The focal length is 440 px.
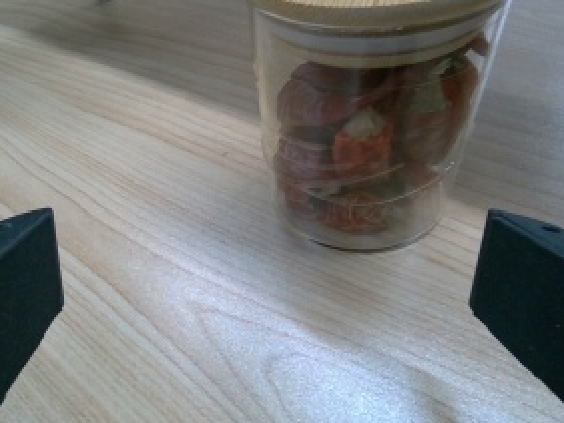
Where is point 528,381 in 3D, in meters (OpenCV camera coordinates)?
(0.060, 0.042, 0.116)

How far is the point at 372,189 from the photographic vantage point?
4.87 inches

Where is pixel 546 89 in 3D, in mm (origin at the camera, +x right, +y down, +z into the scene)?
(108, -51, 193)

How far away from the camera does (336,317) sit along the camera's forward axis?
130mm

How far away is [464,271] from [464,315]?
15 mm

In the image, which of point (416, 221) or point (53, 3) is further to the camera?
point (53, 3)

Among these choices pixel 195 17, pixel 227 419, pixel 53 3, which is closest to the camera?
pixel 227 419

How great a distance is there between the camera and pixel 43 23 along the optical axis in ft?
0.941

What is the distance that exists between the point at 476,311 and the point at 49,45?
286 mm

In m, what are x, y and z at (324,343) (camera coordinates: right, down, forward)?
(0.011, 0.037, 0.124)

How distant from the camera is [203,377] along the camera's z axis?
0.119 m

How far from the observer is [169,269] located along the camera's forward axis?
144 millimetres

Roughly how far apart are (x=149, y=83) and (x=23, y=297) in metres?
0.174

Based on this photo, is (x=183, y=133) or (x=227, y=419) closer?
(x=227, y=419)

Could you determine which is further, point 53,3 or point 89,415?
point 53,3

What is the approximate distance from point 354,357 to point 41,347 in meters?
0.093

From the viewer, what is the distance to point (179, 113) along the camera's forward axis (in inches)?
7.98

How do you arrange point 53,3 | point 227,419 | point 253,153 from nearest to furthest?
1. point 227,419
2. point 253,153
3. point 53,3

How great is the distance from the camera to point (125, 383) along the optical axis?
11.8 cm

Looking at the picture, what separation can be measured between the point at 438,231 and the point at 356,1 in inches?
3.42

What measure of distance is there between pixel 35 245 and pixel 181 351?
62mm

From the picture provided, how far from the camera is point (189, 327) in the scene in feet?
0.424

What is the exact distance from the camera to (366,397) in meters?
0.114
